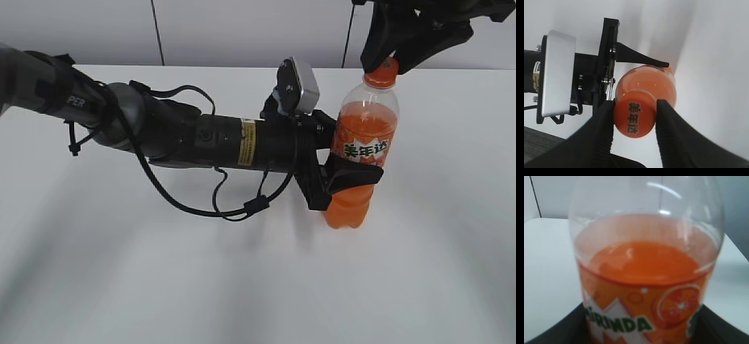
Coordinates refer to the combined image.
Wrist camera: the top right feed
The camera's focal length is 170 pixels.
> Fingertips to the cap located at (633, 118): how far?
Approx. 0.6 cm.
